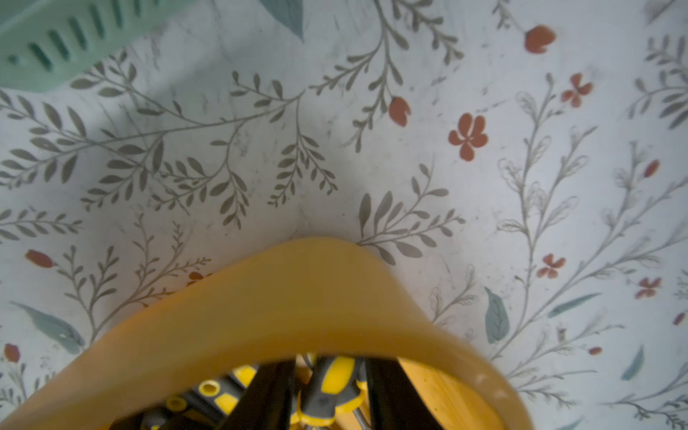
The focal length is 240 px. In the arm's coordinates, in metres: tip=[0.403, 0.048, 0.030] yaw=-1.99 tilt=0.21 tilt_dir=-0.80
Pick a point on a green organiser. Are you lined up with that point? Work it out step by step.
Green organiser: at (56, 34)
Spot straight below the gripper: (331, 308)
Offset right in the image: about -0.092 m
Offset up in the image: about 0.104 m
Image right, in the arm's axes = (cos(yaw), sin(yaw)) = (cos(-1.99), sin(-1.99)) = (-0.407, -0.913)
Image up, in the arm's axes = (-sin(yaw), cos(yaw)) = (0.913, -0.407)
Move = offset right * image right + offset up * image up = -0.092 * (-0.407, -0.913) + 0.104 * (0.913, -0.407) = (0.132, 0.042) m
Target = tip + move = (0.403, 0.048) + (0.132, 0.042) = (0.535, 0.090) m
Length of the move = sqrt(0.132^2 + 0.042^2) = 0.139 m
Lined up (within 0.02 m)? 0.139 >= 0.02, so no
